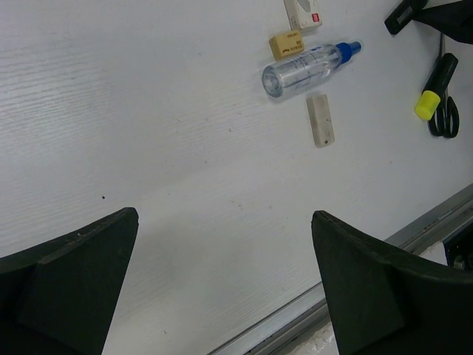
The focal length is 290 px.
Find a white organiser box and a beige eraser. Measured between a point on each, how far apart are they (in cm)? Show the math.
White organiser box: at (303, 11), depth ≈ 29.5 cm
Beige eraser: at (318, 103), depth ≈ 31.1 cm
Gap in the image plane ≈ 9.3 cm
Depth gap = 31.1 − 29.5 = 1.6 cm
Straight-line distance = √(gap in the image plane² + depth gap²) = √(9.3² + 1.6²) = 9.4 cm
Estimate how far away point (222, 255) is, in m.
0.28
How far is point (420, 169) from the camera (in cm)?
40.5
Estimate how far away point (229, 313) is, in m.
0.28
